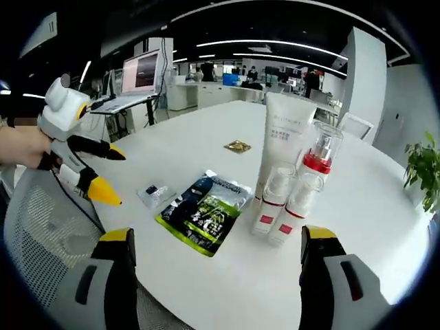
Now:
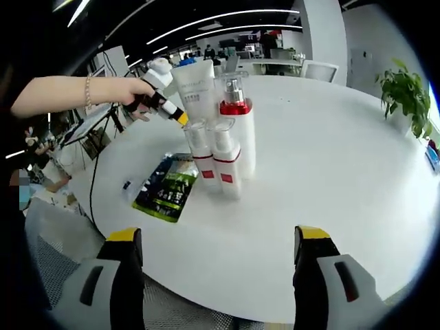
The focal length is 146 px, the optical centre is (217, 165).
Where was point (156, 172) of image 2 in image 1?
[192, 189]
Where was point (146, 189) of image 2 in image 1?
[176, 205]
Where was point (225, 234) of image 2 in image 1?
[261, 280]
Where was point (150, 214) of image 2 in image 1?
[178, 237]
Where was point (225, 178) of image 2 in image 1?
[283, 228]
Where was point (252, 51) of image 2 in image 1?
[293, 85]
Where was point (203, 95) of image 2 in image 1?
[294, 137]
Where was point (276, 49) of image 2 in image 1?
[317, 91]
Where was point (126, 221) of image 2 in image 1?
[145, 235]
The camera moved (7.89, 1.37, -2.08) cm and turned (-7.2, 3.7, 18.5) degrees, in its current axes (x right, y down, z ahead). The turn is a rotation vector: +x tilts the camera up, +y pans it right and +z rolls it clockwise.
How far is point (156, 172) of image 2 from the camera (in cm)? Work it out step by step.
Match in image 1: (192, 189)
Lens distortion: too large to triangulate
Depth by eye ≈ 30.1 cm
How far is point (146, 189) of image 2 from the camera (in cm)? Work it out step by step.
Match in image 1: (176, 205)
Lens distortion: too large to triangulate
Depth by eye ≈ 27.0 cm
